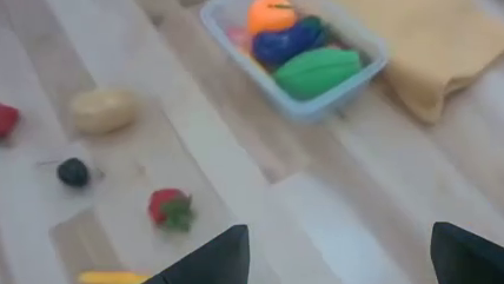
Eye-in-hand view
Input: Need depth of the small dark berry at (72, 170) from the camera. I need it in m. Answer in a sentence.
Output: Seen from the camera, the small dark berry at (72, 170) lies at a depth of 0.327 metres.
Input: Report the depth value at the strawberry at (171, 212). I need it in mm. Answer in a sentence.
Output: Measured from the camera, the strawberry at (171, 212) is 306 millimetres away.
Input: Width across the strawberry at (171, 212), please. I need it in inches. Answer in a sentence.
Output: The true width of the strawberry at (171, 212) is 1.5 inches.
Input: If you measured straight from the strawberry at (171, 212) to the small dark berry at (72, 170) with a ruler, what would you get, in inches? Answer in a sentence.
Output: distance from the strawberry at (171, 212) to the small dark berry at (72, 170) is roughly 4.0 inches
